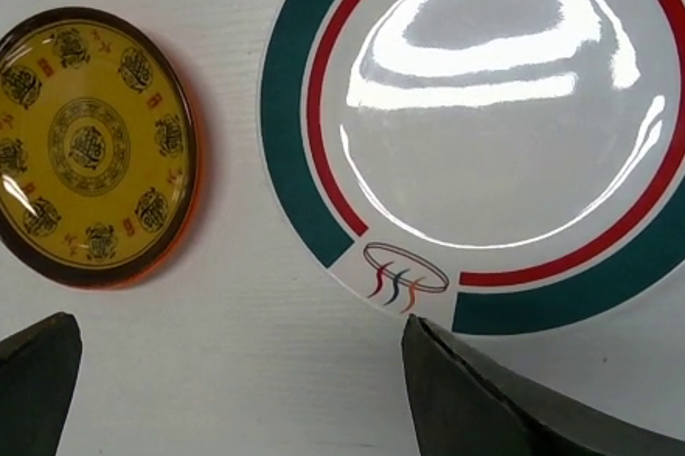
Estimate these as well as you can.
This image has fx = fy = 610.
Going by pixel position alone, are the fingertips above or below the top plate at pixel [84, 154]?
below

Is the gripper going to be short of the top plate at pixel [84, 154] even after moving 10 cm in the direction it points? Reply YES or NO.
YES

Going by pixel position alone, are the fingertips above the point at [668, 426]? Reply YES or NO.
YES

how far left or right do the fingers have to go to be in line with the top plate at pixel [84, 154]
98 mm to the left

